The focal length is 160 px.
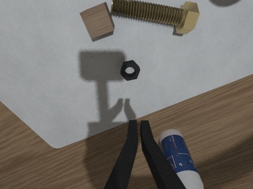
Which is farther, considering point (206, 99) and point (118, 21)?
point (206, 99)

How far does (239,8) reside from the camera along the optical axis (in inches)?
8.31

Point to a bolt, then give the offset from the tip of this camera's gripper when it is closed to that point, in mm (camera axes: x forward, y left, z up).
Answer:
(160, 13), offset (47, -29, 122)

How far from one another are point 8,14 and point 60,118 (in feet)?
0.571

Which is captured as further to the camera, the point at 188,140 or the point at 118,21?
the point at 188,140

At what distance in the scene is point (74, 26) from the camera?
0.216m

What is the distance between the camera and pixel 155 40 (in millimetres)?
229

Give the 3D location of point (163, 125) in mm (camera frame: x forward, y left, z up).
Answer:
(318, -72, -61)

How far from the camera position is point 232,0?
0.206 metres

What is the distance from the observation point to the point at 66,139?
1.076 ft

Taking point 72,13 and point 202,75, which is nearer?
point 72,13

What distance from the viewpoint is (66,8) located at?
0.204 m

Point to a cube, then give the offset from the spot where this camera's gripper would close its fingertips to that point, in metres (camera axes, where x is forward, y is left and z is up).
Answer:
[98, 20], offset (0.041, 0.042, 0.112)

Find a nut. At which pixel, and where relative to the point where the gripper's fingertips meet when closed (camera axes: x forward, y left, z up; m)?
(132,75), offset (0.105, 0.002, 0.057)

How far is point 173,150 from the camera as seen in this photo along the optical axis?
283 mm

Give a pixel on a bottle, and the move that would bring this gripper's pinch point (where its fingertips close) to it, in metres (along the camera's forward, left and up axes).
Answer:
(180, 158), offset (0.123, -0.077, -0.077)

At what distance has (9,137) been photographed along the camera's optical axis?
320 mm

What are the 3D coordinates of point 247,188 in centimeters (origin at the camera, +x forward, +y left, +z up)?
(45.8, -33.8, -26.3)

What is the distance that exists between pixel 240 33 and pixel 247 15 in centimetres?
2.2

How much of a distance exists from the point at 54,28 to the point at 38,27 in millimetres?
20

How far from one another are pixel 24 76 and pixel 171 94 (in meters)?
0.236
